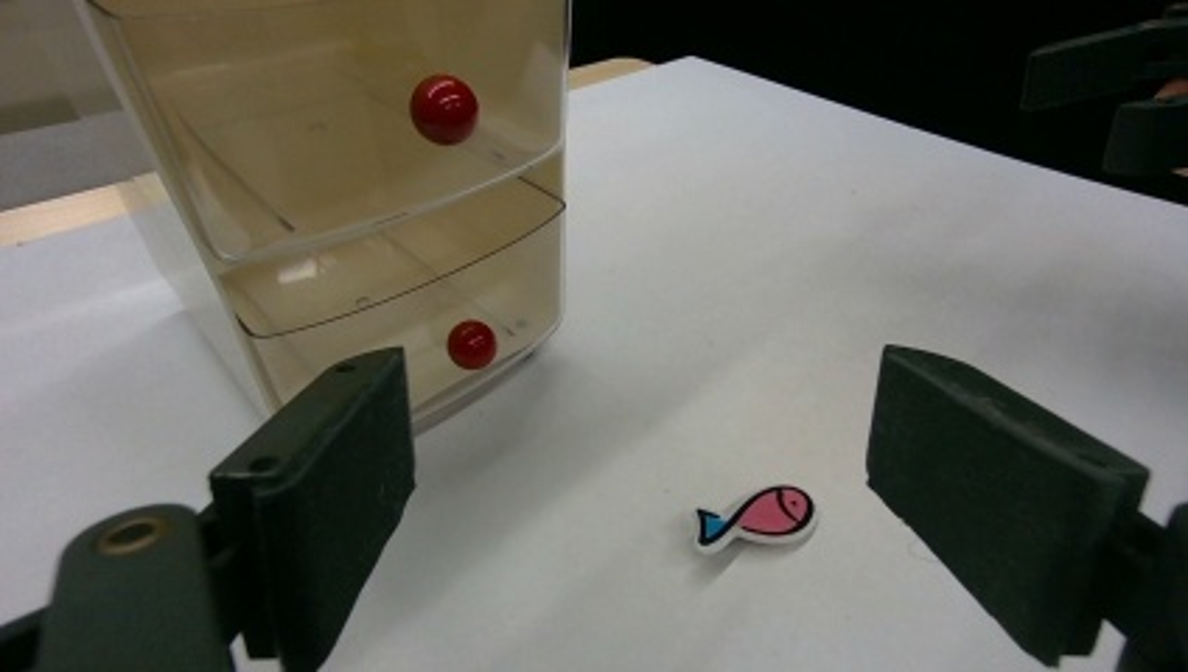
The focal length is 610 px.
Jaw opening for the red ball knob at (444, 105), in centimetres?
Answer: 1.7 cm
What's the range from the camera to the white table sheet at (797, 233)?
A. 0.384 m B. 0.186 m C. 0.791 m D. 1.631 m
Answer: A
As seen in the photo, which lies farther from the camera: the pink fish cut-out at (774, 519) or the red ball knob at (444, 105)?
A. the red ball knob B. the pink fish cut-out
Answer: B
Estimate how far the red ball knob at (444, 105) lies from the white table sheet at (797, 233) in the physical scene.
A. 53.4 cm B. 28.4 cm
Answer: B
